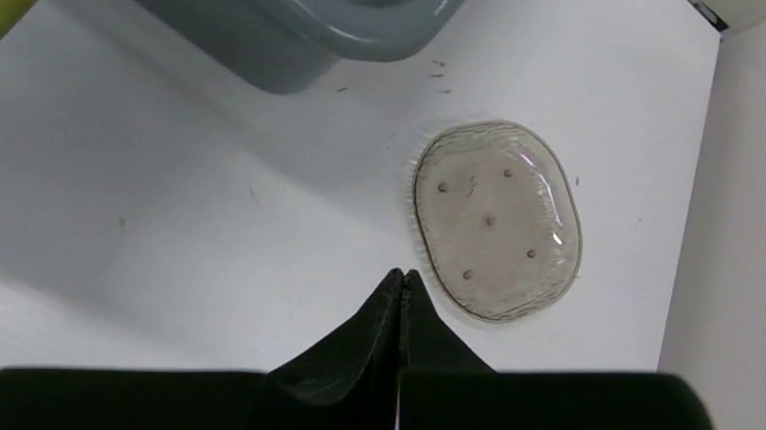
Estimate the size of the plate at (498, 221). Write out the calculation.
Real size ~ 15.1 cm
Edge pixels: (465, 125), (528, 314)
Size in the image = sqrt((528 - 465)**2 + (314 - 125)**2) = 199 px
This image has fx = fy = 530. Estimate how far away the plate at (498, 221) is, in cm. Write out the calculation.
Distance = focal length * real size / size in the image = 530 * 15.1 / 199 = 40.2 cm
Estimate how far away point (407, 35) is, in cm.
22.0
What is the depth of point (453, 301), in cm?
37.3
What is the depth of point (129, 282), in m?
0.279
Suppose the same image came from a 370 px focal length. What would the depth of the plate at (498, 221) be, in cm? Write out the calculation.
Distance = focal length * real size / size in the image = 370 * 15.1 / 199 = 28.1 cm
